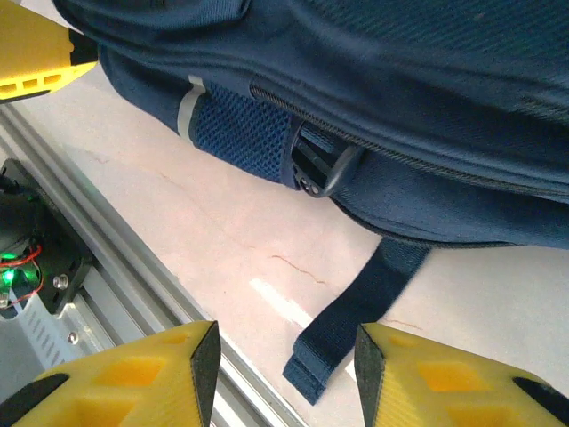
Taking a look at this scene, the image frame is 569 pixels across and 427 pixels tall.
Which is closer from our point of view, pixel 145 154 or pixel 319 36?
pixel 319 36

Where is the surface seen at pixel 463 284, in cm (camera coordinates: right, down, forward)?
(9.2, 3.6, 17.4)

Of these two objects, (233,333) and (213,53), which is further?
(233,333)

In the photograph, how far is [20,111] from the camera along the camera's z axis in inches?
16.70

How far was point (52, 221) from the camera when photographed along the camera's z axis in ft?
1.11

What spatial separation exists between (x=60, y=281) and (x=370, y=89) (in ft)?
1.07

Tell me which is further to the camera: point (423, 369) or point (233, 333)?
point (233, 333)

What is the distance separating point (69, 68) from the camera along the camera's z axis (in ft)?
0.66

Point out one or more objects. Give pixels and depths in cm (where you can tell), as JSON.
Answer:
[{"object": "blue mesh side pocket", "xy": [240, 138]}, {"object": "dark strap", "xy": [356, 311], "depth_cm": 19.1}]

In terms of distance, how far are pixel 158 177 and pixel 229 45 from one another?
17.7cm

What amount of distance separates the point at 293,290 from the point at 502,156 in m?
0.15

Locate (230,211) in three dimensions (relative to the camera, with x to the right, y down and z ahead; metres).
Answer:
(-0.036, -0.001, 0.249)

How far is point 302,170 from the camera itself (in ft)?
0.51

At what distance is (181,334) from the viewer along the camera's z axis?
81 mm

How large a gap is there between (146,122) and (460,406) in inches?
12.21

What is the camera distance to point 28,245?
0.33 m

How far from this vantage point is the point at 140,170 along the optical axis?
0.30 meters

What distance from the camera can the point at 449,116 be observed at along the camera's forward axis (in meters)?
0.10
